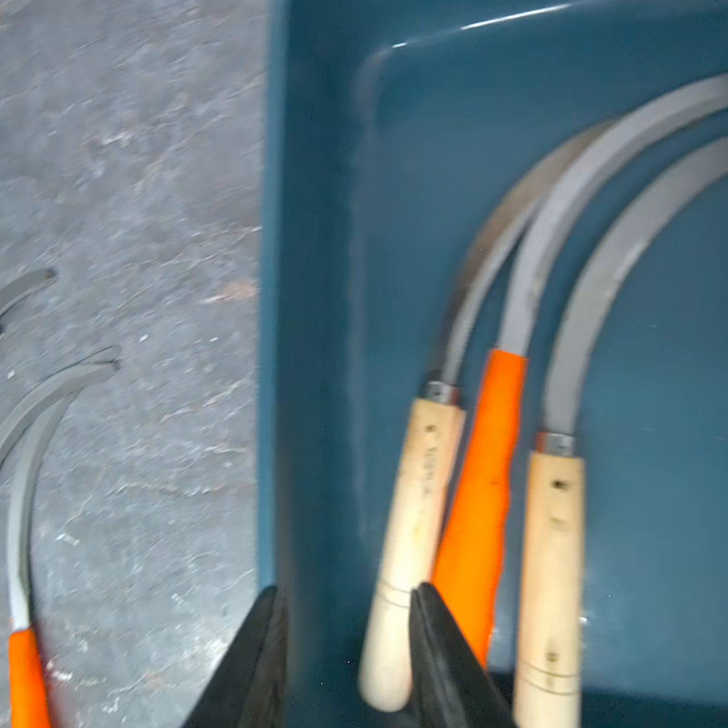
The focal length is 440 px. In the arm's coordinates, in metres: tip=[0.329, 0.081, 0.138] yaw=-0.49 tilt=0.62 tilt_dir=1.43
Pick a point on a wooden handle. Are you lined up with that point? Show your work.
Wooden handle: at (433, 435)
Where the gripper would land, going straight down: (408, 510)
Offset right in the picture: about 0.011 m
Offset up in the picture: about 0.031 m
Picture right, in the arm's axes = (cos(yaw), sin(yaw)) = (cos(-0.49), sin(-0.49)) = (0.882, -0.471)
Picture up, in the arm's axes = (-sin(yaw), cos(yaw)) = (0.471, 0.882)
Move = offset right * picture right + offset up * picture up = 0.011 * (0.882, -0.471) + 0.031 * (0.471, 0.882) = (0.024, 0.022) m
Target = tip + move = (0.329, 0.081) + (0.024, 0.022) = (0.353, 0.103) m
Length of the move = sqrt(0.024^2 + 0.022^2) = 0.033 m
Lined up (within 0.02 m)? 0.033 >= 0.02, so no
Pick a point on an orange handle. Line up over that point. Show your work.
Orange handle: at (472, 548)
Where the gripper would land, going straight down: (408, 510)
Offset right in the picture: about 0.026 m
Offset up in the picture: about -0.013 m
Picture right, in the arm's axes = (cos(yaw), sin(yaw)) = (cos(-0.49), sin(-0.49)) = (0.882, -0.471)
Picture up, in the arm's axes = (-sin(yaw), cos(yaw)) = (0.471, 0.882)
Move = offset right * picture right + offset up * picture up = 0.026 * (0.882, -0.471) + (-0.013) * (0.471, 0.882) = (0.017, -0.024) m
Target = tip + move = (0.329, 0.081) + (0.017, -0.024) = (0.346, 0.057) m
Length of the move = sqrt(0.017^2 + (-0.024)^2) = 0.029 m
Already lined up (within 0.02 m)? 0.029 >= 0.02, so no
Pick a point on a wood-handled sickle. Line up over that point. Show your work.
Wood-handled sickle: at (547, 666)
Where the gripper would land, going straight down: (408, 510)
Offset right in the picture: about 0.053 m
Offset up in the picture: about -0.051 m
Picture right, in the arm's axes = (cos(yaw), sin(yaw)) = (cos(-0.49), sin(-0.49)) = (0.882, -0.471)
Picture up, in the arm's axes = (-sin(yaw), cos(yaw)) = (0.471, 0.882)
Move = offset right * picture right + offset up * picture up = 0.053 * (0.882, -0.471) + (-0.051) * (0.471, 0.882) = (0.023, -0.070) m
Target = tip + move = (0.329, 0.081) + (0.023, -0.070) = (0.352, 0.011) m
Length of the move = sqrt(0.023^2 + (-0.070)^2) = 0.074 m
Already lined up (within 0.02 m)? 0.074 >= 0.02, so no
